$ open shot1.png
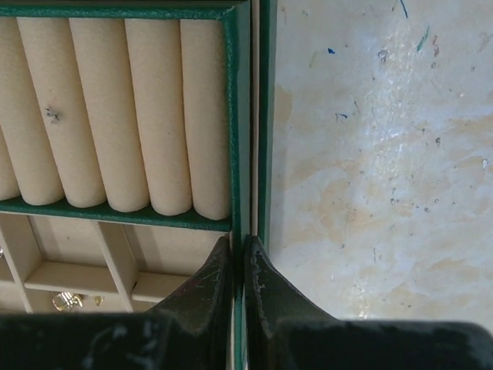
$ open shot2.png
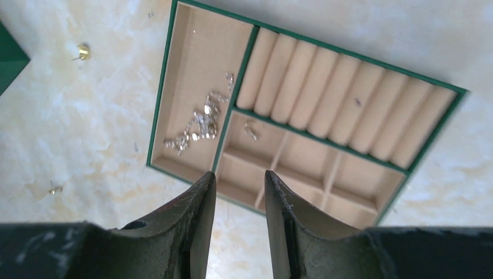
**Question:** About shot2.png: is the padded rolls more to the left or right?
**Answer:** right

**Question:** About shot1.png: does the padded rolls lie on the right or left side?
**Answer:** left

